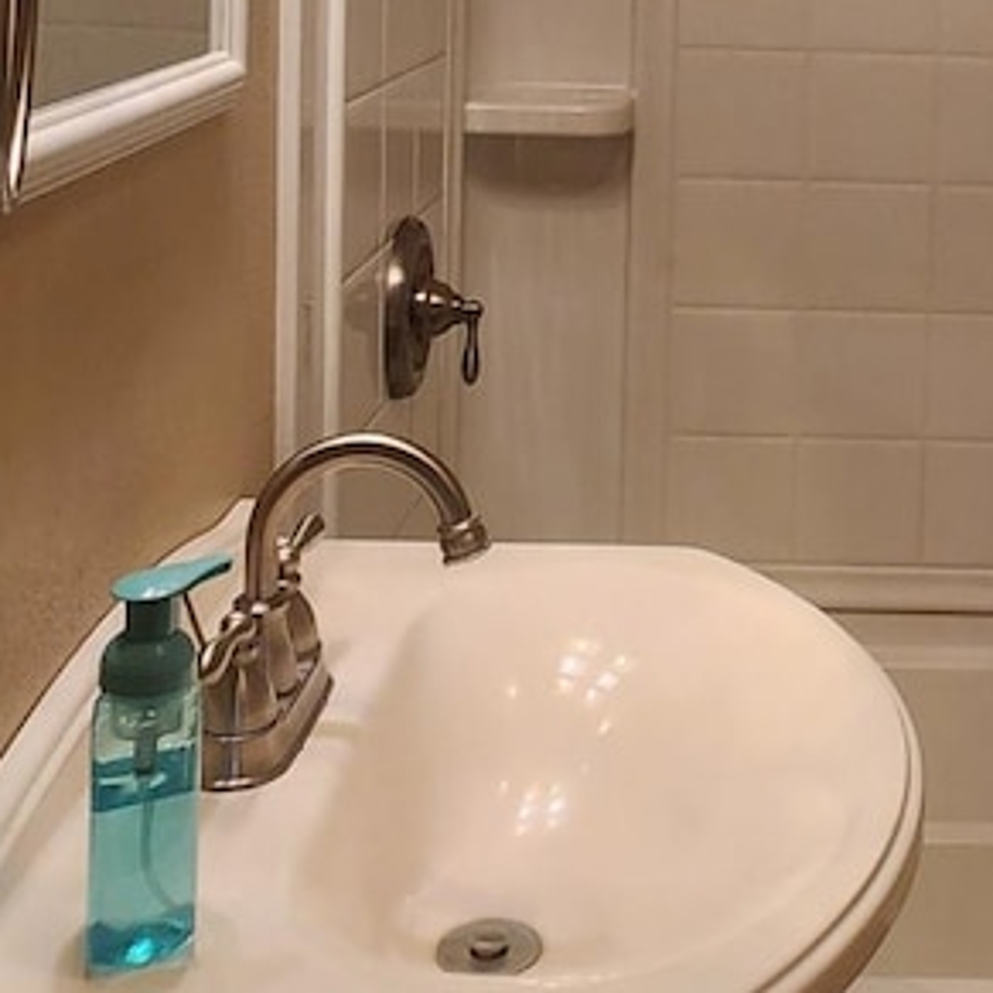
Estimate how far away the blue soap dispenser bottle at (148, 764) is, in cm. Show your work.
Opposite edges: (167, 562), (129, 976)
True size ≈ 18.1 cm
Size in the image = √((167 - 129)² + (976 - 562)²) = 416 px
Focal length ≈ 2310 px
Distance from the camera = focal length · true size / size in the image = 2310 · 18.1 / 416 = 100.5 cm
